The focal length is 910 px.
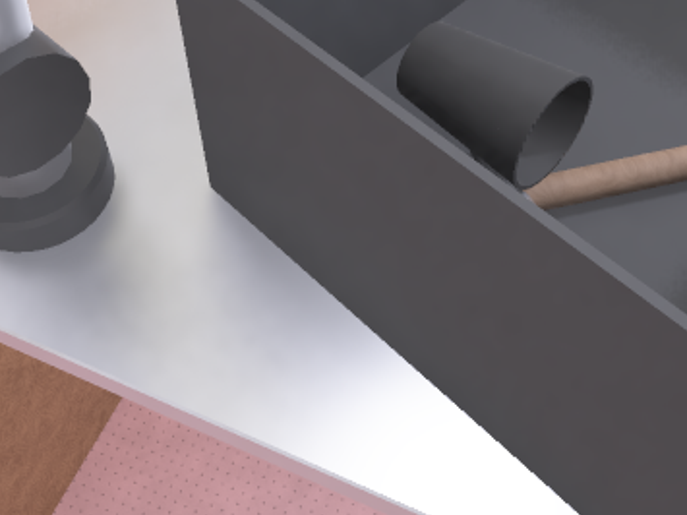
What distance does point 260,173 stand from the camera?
1.884 feet

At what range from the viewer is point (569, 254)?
0.38 metres

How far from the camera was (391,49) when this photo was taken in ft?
2.36

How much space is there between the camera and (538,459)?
536 millimetres

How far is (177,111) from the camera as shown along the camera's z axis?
2.292 ft

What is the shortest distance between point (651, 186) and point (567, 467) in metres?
0.23

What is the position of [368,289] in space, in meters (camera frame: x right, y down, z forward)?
(0.015, 0.019, 0.563)

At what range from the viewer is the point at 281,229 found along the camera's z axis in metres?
0.61

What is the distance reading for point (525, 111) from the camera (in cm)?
56.7

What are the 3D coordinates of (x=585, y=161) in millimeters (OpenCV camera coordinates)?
(177, -71, 673)

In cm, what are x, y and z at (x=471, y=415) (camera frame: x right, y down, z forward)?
(7.8, 9.6, 56.8)

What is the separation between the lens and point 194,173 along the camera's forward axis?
668mm

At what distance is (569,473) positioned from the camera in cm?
51.7
